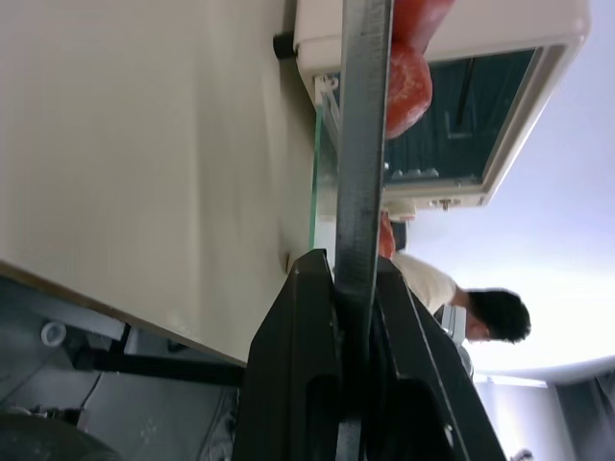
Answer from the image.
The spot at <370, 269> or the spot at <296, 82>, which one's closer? The spot at <370, 269>
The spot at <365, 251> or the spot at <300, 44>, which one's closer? The spot at <365, 251>
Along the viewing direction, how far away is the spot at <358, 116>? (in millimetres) 63mm
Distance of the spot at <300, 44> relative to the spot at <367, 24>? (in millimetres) 236mm
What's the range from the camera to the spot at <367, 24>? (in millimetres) 61mm
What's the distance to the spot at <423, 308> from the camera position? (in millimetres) 72mm
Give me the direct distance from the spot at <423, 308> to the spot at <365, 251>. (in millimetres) 18mm
